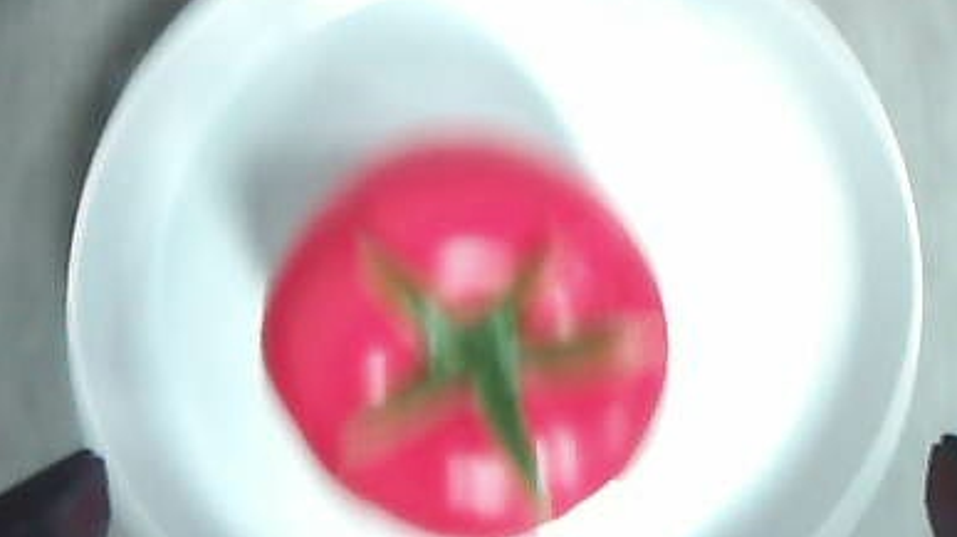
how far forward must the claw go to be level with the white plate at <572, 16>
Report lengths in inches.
~5.7in
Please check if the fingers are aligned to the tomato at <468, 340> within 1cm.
no
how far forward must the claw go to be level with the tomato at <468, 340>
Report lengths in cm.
~7.0cm
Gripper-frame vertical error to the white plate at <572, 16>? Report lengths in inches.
0.9in up
